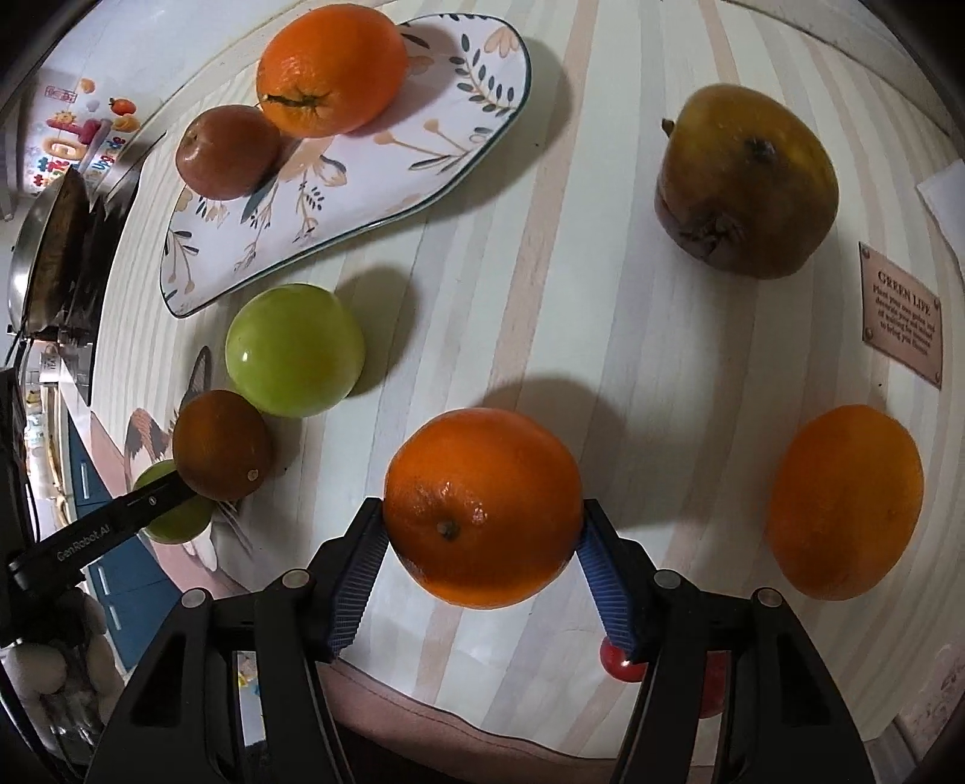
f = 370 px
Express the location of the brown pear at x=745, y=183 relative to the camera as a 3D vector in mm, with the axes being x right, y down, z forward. (65, -55, 61)
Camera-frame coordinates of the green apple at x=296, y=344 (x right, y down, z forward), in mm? (-61, -22, 113)
